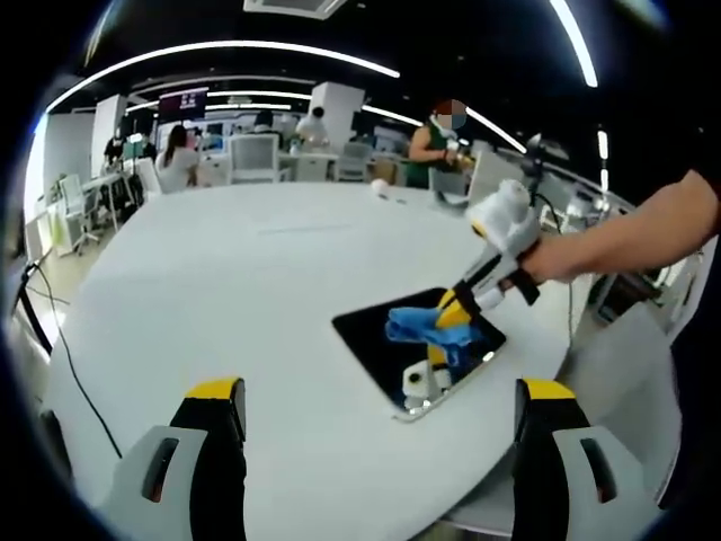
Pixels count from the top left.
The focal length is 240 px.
Input: Which of the round white table at <225, 304> and the spot at pixel <261, 357> is at the front, depth-wise? Reply in plain English.
Output: Measured from the camera, the closer of the round white table at <225, 304> and the spot at pixel <261, 357> is the spot at pixel <261, 357>.
Input: Straight-line distance, the round white table at <225, 304> to the spot at pixel <427, 401>? Reply in plain English.
Output: From the round white table at <225, 304> to the spot at pixel <427, 401> it is 29.1 cm.
Input: dist the spot at pixel <317, 478> to the spot at pixel <395, 175>? Reply in plain English.
Output: The spot at pixel <317, 478> and the spot at pixel <395, 175> sit about 451.3 cm from each other.
Input: Is the spot at pixel <344, 251> more in the foreground than the spot at pixel <317, 478>? (Y/N)
Output: N
Input: For this image, determine the depth of the spot at pixel <394, 134>. Reply in plain English.
Output: The range from the camera to the spot at pixel <394, 134> is 519.6 cm.
Input: Can you tell if the spot at pixel <395, 175> is closer to the camera than the spot at pixel <427, 401>? (Y/N)
Output: N
Input: The spot at pixel <412, 238> closer than 27 cm to the lens? (Y/N)
Output: N
